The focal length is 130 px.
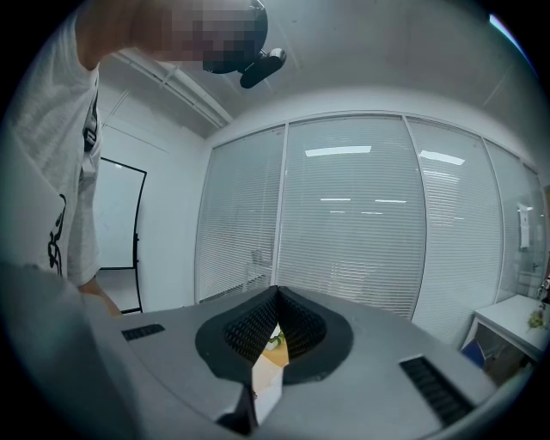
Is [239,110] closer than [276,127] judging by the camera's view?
No

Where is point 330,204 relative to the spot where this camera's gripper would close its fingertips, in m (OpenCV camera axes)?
(0.415, -0.164, 0.841)

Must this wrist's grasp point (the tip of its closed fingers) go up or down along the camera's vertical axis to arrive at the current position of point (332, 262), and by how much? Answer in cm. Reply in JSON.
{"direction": "down", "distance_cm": 26.1}

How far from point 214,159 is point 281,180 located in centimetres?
118.4

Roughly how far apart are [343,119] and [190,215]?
220.4 centimetres

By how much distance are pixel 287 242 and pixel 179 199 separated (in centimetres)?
163.1

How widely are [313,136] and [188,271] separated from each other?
7.413 ft

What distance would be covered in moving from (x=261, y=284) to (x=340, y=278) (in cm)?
67.3

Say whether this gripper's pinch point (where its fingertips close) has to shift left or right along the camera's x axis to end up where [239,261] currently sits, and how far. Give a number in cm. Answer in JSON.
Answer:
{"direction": "left", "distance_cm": 37.0}

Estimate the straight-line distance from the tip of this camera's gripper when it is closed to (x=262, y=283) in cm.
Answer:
112.7

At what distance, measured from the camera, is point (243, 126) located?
59.21 inches

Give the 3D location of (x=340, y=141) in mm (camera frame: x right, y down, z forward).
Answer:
(562, -690, 978)

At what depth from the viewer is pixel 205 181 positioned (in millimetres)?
1654

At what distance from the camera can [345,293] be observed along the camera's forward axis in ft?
2.608

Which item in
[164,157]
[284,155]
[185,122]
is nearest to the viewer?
[284,155]

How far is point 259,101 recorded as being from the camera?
1483 mm

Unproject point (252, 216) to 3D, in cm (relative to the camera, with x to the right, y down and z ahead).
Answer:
(-24.1, -2.4, 124.1)

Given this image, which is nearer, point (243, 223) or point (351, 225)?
point (351, 225)

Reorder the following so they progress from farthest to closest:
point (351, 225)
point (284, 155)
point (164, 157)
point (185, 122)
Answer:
1. point (185, 122)
2. point (164, 157)
3. point (284, 155)
4. point (351, 225)

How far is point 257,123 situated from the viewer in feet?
4.621

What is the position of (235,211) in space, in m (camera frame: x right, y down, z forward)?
(-0.449, -0.082, 1.345)

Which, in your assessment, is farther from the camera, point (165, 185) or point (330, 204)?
point (165, 185)

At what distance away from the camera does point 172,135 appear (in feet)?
4.510

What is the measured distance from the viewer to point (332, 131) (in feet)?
3.355

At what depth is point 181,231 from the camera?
1.602m

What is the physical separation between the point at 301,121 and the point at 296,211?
97.9cm

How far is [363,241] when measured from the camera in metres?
0.806
